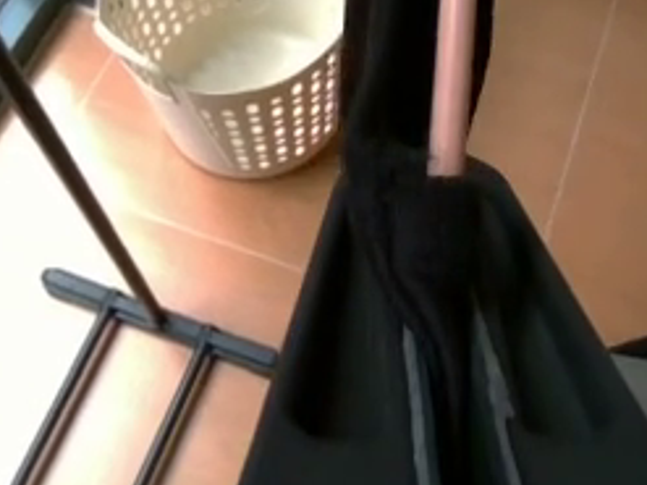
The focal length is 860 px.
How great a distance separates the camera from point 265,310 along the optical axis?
1326mm

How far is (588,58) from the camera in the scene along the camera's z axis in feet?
5.05

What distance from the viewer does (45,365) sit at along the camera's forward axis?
1.31 m

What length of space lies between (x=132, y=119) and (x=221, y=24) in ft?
0.74

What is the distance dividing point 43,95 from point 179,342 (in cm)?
54.1

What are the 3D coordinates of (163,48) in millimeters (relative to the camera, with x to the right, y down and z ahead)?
(-268, -328, 1431)

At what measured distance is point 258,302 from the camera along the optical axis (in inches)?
52.40

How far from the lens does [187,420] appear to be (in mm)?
1260

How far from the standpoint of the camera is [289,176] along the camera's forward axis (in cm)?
142.1

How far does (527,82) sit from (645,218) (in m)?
0.33

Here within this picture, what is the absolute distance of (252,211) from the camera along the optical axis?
4.582 feet

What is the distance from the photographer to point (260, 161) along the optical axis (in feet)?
4.35

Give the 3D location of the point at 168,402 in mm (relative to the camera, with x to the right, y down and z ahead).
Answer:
(-228, 236, 1272)

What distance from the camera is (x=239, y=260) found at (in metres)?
1.36

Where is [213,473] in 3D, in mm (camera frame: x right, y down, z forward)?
(-156, 330, 1229)
